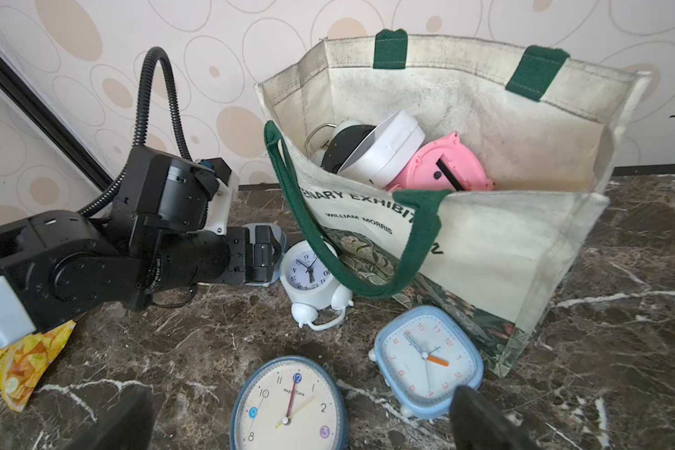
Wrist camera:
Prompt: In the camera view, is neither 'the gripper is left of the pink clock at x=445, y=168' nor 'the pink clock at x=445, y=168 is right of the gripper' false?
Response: yes

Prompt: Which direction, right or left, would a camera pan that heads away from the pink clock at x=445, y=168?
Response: left

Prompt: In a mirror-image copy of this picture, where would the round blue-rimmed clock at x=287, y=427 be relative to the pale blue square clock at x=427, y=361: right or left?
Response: right

